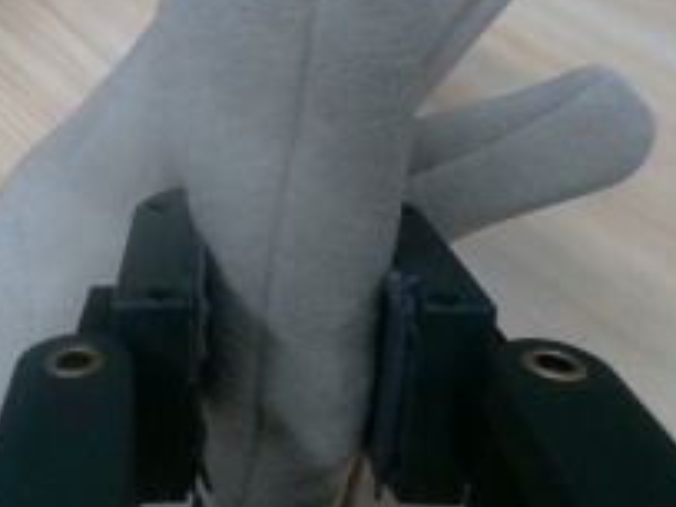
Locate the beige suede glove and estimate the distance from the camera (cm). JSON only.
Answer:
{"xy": [313, 71], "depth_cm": 8.3}

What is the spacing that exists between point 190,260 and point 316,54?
28 mm

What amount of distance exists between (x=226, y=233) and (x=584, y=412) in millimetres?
44

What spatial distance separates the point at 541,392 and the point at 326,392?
0.093 feet

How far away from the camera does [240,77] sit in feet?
0.280

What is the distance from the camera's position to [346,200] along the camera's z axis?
0.086m

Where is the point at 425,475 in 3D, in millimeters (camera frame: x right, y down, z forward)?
(9, 24, 84)

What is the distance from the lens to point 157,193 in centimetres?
11.5

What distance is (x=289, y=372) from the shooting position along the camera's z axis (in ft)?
0.298

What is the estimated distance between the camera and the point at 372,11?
0.082 meters

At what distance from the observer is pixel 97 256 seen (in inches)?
4.91

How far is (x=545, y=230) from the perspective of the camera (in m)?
0.200

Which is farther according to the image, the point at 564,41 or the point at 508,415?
the point at 564,41

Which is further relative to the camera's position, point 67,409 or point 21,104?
point 21,104

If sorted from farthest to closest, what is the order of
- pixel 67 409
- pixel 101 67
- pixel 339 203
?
pixel 101 67, pixel 339 203, pixel 67 409

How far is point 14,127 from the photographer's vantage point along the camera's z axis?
0.199 metres

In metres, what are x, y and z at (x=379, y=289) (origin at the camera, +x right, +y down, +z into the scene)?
(0.005, 0.004, 0.089)

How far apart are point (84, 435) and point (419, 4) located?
5.8cm
